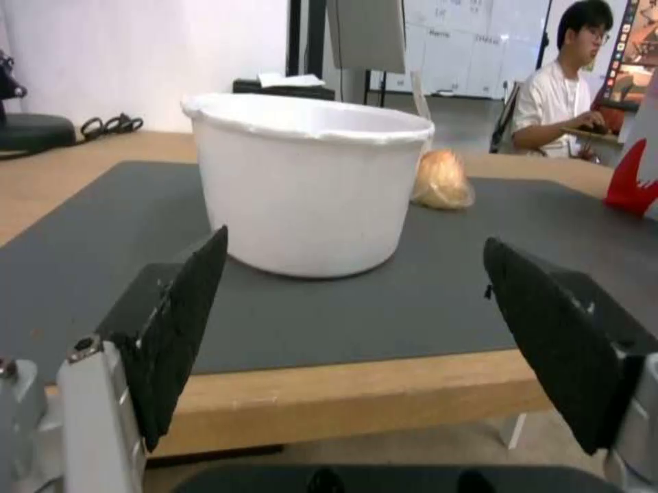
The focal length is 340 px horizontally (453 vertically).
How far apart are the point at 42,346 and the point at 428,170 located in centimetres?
41.1

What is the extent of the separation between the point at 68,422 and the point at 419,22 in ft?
10.154

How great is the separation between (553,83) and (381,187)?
2.205 m

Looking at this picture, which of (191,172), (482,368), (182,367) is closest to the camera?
(182,367)

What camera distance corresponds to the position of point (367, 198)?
265 mm

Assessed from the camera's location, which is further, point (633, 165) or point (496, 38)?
point (496, 38)

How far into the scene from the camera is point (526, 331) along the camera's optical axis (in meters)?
0.106

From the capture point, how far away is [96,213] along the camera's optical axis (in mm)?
350

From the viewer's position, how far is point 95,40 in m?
0.673

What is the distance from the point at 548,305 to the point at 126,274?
28.4 centimetres

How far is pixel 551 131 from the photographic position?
1.758 m

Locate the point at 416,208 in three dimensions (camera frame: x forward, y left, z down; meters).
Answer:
(0.447, -0.118, -0.041)

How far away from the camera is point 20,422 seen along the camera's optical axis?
0.068 meters

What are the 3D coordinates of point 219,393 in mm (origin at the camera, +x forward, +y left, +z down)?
(186, 61, 61)

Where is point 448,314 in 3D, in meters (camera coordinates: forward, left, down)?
(0.260, -0.094, 0.038)

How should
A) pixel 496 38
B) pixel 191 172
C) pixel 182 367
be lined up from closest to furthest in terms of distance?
pixel 182 367, pixel 191 172, pixel 496 38

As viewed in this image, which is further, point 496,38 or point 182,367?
point 496,38

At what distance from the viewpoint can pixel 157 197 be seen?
1.320 feet

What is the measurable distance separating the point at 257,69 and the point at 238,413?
693 millimetres

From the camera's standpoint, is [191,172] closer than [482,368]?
No

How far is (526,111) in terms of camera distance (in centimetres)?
192.0

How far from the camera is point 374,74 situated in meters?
2.684

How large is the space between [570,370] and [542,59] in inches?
143.85
